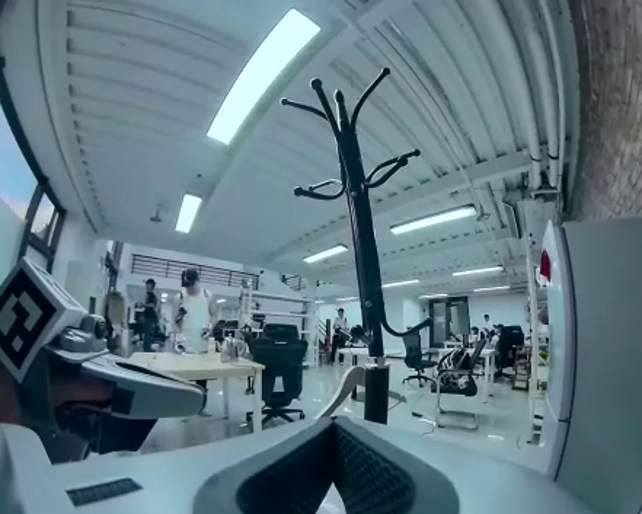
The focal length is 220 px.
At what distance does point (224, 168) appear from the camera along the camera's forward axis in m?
2.51

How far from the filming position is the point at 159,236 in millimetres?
4069

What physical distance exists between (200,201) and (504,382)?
569.6 centimetres

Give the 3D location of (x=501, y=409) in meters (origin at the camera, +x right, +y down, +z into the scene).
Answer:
(2.246, 1.786, 1.759)

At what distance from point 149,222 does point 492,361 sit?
6.18 metres

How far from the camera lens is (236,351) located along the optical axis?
1665 millimetres

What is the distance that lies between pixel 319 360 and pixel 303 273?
1814 millimetres

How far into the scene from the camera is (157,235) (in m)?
4.00

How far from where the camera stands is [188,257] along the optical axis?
4.64 m

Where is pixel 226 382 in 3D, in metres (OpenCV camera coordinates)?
(-1.114, 1.377, 2.140)

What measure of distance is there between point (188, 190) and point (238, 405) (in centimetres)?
296.6

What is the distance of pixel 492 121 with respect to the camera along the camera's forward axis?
166.5 cm

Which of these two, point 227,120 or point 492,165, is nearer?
point 227,120

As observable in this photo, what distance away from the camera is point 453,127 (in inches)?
73.05

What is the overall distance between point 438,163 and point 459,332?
3.17 m

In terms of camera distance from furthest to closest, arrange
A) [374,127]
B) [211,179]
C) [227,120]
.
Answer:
[211,179], [374,127], [227,120]

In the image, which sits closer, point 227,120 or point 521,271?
point 227,120

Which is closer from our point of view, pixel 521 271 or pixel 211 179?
pixel 211 179

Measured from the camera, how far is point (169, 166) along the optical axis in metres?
2.47

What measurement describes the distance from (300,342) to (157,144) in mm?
2658

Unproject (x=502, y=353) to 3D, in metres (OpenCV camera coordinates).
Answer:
(3.427, 1.655, 3.054)

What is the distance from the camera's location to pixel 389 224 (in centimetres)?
358.4

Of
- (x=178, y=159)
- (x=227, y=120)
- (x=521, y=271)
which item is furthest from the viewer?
(x=521, y=271)
